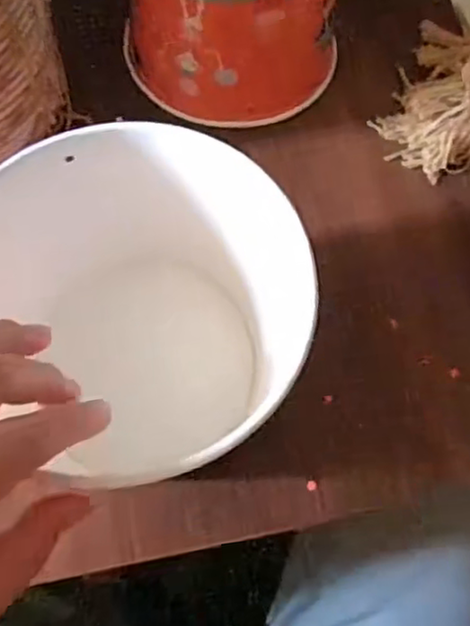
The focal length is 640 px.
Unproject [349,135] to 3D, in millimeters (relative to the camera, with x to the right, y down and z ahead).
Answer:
(85, -132, 462)

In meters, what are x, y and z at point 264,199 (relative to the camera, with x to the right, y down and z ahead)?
(0.014, -0.053, 0.294)

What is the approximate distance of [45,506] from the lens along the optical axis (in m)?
0.249

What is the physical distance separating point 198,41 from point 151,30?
43mm

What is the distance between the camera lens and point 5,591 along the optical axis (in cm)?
23.5

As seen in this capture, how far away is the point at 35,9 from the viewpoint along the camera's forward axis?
0.368 m

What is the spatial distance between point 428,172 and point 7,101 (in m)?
0.289

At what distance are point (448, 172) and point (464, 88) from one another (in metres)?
0.061

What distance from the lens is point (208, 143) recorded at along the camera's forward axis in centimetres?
29.8

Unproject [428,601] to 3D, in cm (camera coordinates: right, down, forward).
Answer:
(13.5, 19.8, 47.9)

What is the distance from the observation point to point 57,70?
1.407 ft

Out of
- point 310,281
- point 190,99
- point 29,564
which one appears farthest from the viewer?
point 190,99

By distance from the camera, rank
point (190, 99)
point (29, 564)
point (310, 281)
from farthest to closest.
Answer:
point (190, 99) > point (310, 281) > point (29, 564)

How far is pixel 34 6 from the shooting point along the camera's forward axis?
0.366 metres

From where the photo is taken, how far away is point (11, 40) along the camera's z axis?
1.169 ft

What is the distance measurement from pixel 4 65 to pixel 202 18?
123 mm

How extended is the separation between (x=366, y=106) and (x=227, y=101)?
0.365 ft

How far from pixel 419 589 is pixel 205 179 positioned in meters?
0.343

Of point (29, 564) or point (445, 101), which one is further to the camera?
point (445, 101)

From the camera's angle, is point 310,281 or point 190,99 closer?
point 310,281

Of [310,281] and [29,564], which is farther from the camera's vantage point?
[310,281]

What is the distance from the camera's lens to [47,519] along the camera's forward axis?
25.0 centimetres

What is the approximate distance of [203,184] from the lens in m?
0.310
